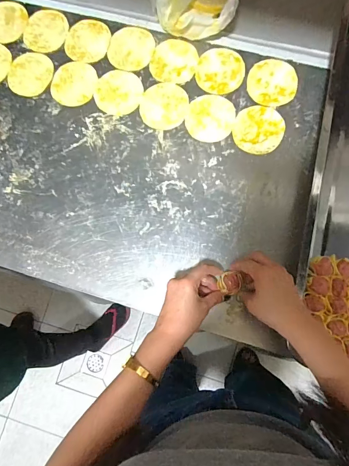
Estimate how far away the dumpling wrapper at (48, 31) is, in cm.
59.7
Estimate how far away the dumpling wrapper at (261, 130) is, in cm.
54.1
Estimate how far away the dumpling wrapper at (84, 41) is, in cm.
58.8
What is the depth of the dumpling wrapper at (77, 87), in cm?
57.4
